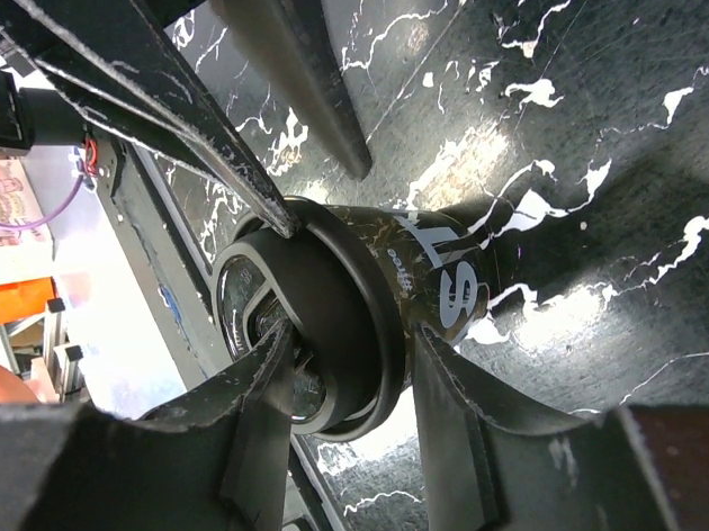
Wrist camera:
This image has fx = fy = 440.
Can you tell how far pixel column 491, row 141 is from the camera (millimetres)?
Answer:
About 195 millimetres.
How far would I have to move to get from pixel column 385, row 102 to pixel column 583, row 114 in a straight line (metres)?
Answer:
About 0.100 metres.
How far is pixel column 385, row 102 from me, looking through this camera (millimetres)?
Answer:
About 232 millimetres.
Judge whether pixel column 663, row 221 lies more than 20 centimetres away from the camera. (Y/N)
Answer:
N.
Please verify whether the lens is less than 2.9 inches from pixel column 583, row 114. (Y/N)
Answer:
N.
